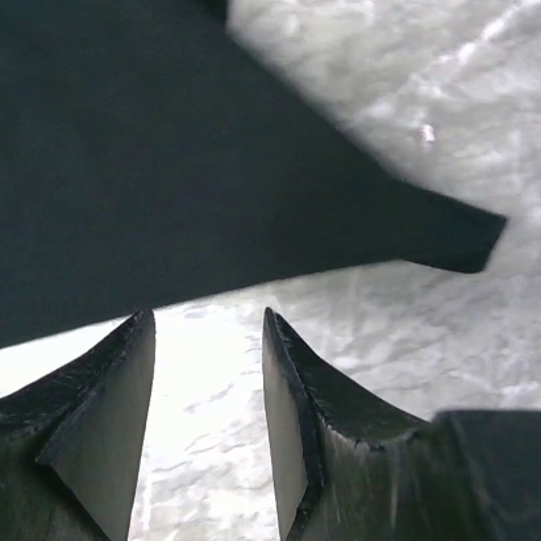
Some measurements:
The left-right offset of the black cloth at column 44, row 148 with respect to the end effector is 7.4 cm to the left.
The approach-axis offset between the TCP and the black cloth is 9.9 cm.
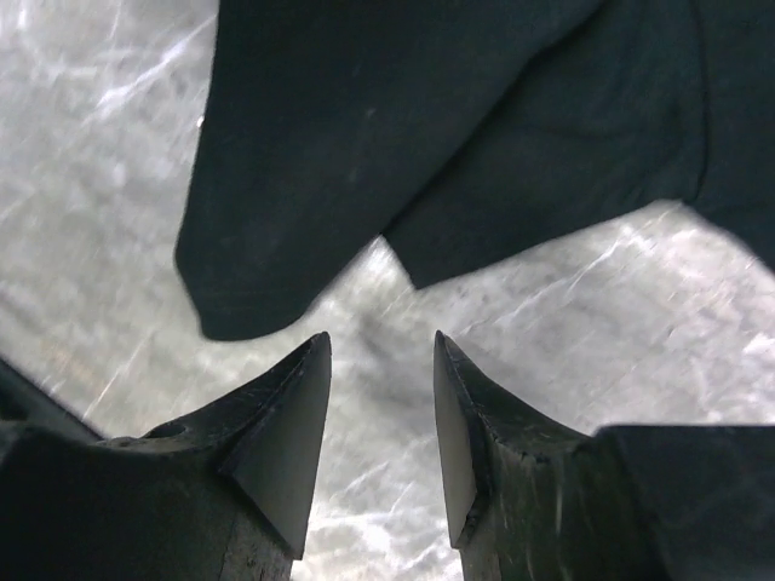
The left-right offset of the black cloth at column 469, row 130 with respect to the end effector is 2.7 cm to the right.
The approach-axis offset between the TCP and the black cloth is 5.0 cm.
